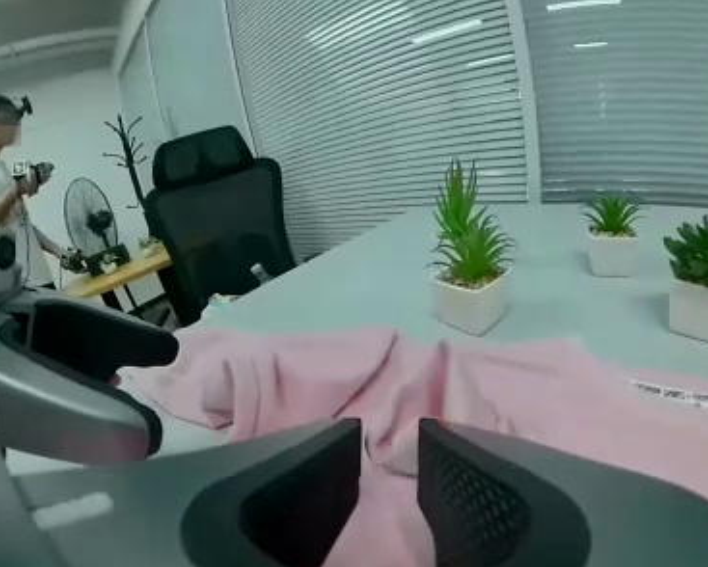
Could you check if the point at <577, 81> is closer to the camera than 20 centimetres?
No
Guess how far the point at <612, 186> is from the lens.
48.7 centimetres
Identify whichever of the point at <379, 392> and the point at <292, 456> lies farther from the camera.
The point at <379, 392>
